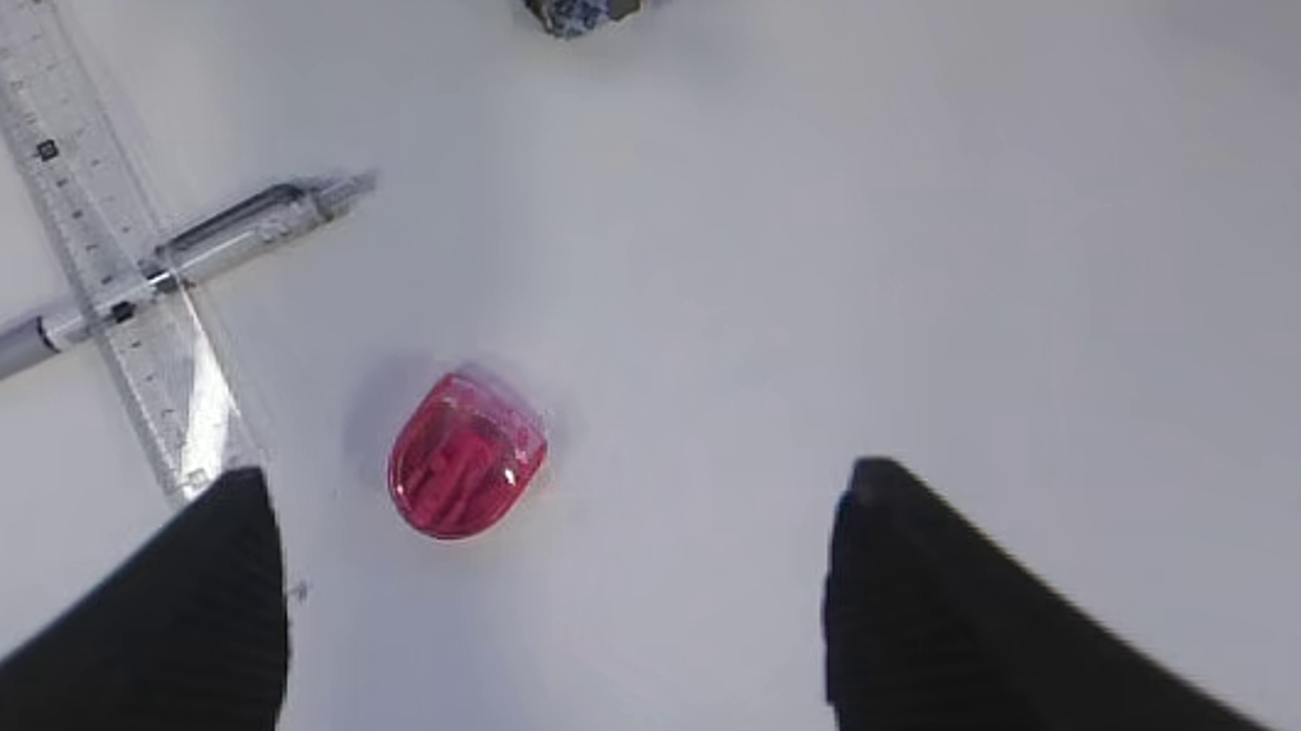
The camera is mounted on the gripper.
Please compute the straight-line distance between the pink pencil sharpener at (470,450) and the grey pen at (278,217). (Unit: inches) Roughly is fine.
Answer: Around 3 in.
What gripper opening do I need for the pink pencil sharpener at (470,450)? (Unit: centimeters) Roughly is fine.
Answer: My estimate is 4 cm.
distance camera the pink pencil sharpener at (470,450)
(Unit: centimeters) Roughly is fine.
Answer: 33 cm, roughly.
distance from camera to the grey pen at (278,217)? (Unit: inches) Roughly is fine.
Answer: That's 13 in.
